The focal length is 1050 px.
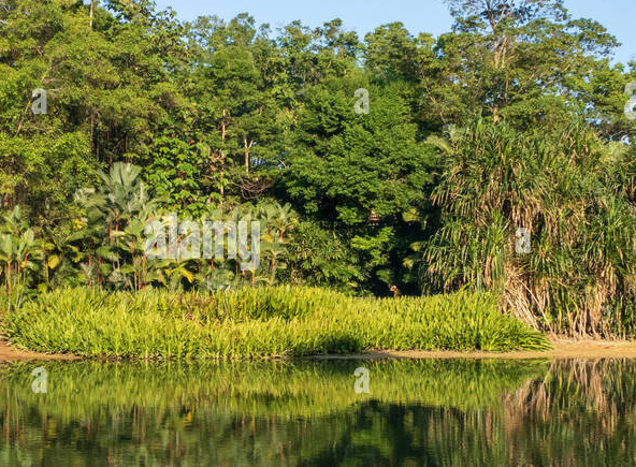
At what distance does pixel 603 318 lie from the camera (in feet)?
88.1

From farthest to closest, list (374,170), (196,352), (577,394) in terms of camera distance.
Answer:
(374,170) → (196,352) → (577,394)

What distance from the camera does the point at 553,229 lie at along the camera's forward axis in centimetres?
2660

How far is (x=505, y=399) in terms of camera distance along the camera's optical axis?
16.6 metres

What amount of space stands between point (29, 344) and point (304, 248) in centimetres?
1035

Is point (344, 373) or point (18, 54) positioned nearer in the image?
point (344, 373)

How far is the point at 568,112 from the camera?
106 feet

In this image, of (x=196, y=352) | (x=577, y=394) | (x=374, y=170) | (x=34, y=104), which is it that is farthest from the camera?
(x=374, y=170)

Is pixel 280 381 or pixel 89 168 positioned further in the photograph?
pixel 89 168

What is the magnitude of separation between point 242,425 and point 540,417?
4.22 m

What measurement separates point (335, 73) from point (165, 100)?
6302 millimetres

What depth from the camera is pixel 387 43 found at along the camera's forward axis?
3601cm

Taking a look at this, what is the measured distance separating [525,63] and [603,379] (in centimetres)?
1545

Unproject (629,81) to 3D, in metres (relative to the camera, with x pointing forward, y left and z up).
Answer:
(34.05, -9.55, 4.69)

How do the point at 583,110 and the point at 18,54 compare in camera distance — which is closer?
the point at 18,54

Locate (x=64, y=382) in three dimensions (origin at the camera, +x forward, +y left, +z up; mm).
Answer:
(18045, 4462, -2632)

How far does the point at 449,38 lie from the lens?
33186 mm

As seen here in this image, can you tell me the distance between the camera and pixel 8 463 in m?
10.8

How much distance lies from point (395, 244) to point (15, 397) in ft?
57.3

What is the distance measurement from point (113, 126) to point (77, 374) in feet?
43.4

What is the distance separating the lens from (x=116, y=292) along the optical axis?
80.2ft

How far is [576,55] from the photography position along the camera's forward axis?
33947 mm

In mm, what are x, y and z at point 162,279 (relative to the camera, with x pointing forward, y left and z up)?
(26249, 3931, -1164)
